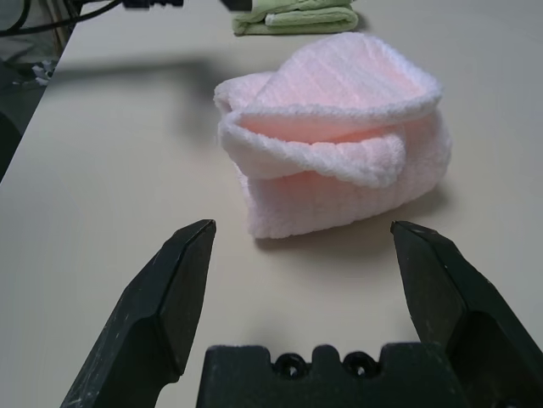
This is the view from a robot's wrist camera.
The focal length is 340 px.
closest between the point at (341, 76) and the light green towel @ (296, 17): the point at (341, 76)
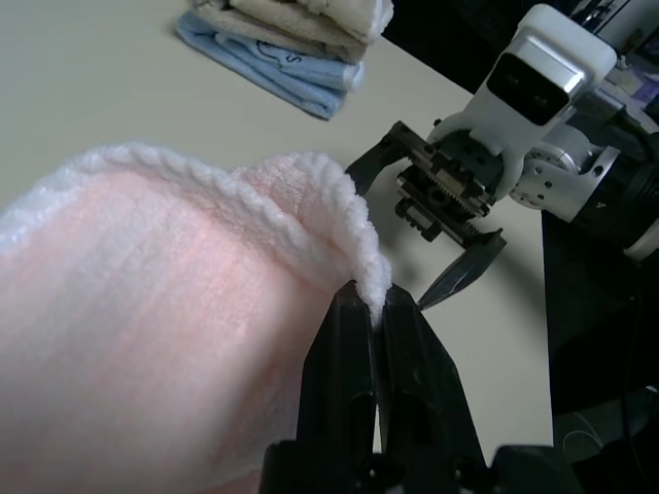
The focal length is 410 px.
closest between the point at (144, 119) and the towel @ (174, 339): the towel @ (174, 339)
